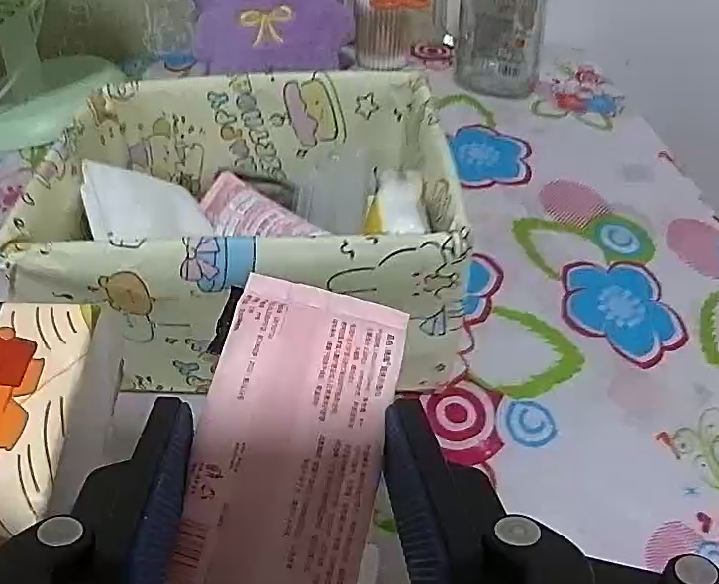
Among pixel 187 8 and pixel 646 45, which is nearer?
pixel 187 8

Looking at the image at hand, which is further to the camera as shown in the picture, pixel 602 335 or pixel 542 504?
pixel 602 335

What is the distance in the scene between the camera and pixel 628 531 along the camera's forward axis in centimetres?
24.1

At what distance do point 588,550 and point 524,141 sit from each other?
1.094ft

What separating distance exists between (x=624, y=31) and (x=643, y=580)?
702 millimetres

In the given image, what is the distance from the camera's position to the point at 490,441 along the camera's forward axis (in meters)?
0.277

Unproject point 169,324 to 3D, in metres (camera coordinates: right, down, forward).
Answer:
(-0.079, 0.014, 0.246)

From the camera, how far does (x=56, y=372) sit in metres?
0.108

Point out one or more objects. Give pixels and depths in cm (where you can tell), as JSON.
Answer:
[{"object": "glass jar", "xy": [502, 18]}, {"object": "box", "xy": [233, 268]}, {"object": "pink tissue pack", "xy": [293, 474], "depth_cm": 11.5}]

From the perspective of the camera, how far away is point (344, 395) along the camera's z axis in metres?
0.128

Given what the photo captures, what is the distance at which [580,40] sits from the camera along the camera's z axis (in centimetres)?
63.1

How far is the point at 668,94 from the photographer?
0.682m

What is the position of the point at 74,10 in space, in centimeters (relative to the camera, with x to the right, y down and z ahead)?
(-30.5, -30.8, 56.2)

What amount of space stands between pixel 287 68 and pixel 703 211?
1.183 feet

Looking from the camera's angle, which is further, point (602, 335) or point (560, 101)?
point (560, 101)

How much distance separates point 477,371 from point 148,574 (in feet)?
0.809

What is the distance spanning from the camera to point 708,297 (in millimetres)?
346

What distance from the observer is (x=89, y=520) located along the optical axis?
7.8 centimetres
